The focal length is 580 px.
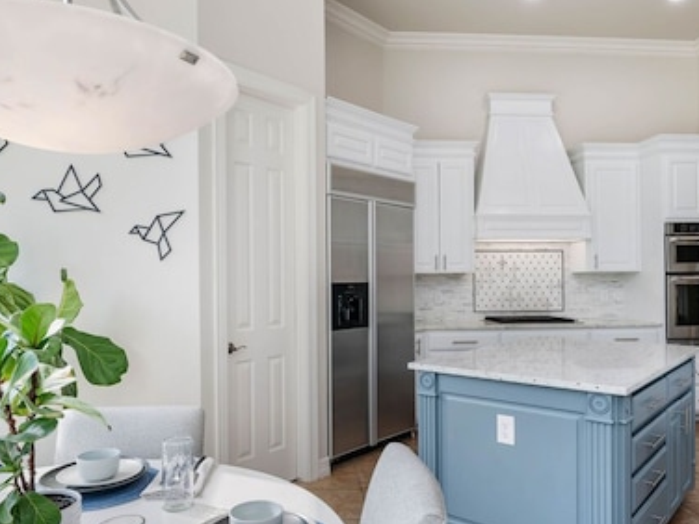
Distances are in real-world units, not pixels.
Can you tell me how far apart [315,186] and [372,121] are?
820mm

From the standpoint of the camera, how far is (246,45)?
3194mm

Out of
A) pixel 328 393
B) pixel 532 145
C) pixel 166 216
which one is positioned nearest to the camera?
pixel 166 216

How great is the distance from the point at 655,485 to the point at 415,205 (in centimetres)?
276

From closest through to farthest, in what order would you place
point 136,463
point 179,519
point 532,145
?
point 179,519 → point 136,463 → point 532,145

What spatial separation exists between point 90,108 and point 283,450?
2751 millimetres

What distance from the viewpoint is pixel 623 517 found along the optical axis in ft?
7.10

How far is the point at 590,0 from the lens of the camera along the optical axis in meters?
4.57

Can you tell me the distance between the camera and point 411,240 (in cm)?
448

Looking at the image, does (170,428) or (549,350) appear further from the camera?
(549,350)

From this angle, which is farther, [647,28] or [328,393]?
[647,28]

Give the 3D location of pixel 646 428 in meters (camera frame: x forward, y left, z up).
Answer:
(2.39, -1.25, -0.70)

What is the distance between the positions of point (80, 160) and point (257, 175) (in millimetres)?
949

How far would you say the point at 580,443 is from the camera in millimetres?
2218

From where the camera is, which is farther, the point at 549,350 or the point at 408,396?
the point at 408,396

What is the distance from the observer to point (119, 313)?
2.81 meters

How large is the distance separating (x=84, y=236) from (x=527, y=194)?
3571 millimetres

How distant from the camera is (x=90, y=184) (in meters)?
2.77

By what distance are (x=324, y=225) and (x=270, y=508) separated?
98.2 inches

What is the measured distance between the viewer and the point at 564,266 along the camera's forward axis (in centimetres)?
531

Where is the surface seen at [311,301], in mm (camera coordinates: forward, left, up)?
(3555, 230, -245)

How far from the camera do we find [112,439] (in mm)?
2019

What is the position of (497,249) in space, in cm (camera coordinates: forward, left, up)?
(528, -137, 11)
